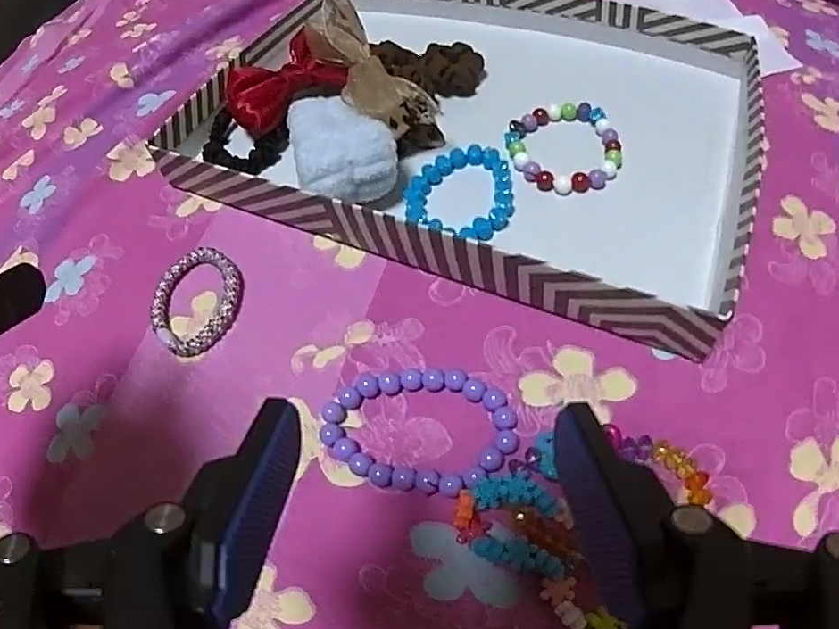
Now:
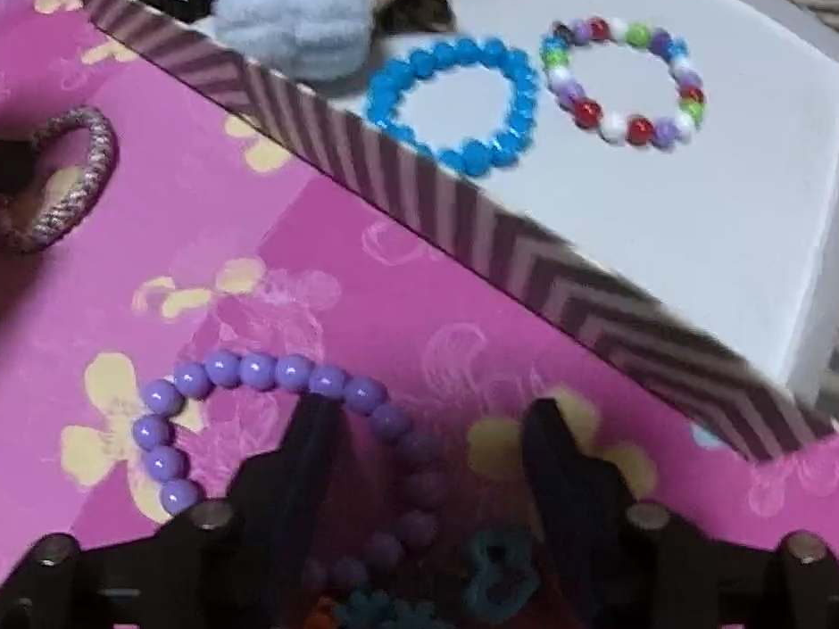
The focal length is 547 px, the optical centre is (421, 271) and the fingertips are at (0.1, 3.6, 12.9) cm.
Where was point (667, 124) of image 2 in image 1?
[597, 172]
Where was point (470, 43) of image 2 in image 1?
[458, 151]
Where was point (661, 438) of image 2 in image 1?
[635, 362]
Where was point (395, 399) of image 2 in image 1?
[473, 377]
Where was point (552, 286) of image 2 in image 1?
[544, 289]
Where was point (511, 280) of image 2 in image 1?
[521, 293]
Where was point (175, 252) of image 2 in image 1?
[311, 329]
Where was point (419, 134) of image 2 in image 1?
[445, 221]
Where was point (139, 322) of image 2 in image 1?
[300, 375]
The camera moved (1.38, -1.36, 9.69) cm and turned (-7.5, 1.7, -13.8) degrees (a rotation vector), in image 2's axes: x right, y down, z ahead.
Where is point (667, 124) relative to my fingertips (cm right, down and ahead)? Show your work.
In image 1: (597, 172)
Lens distortion: too large to triangulate
Estimated depth: about 16.5 cm
Right of the camera: about 8.2 cm
Down from the camera: about -4.9 cm
From the fingertips = (right, down, depth) - fingertips = (8.2, -4.9, 16.5) - (0.1, 3.6, 12.9) = (8.1, -8.5, 3.6) cm
Between the fingers? no
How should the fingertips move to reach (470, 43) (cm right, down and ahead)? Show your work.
In image 1: (458, 151)
Lens distortion: too large to triangulate
Estimated depth: about 18.4 cm
Right of the camera: about 1.8 cm
Down from the camera: about -8.2 cm
From the fingertips = (right, down, depth) - fingertips = (1.8, -8.2, 18.4) - (0.1, 3.6, 12.9) = (1.7, -11.8, 5.5) cm
Between the fingers? no
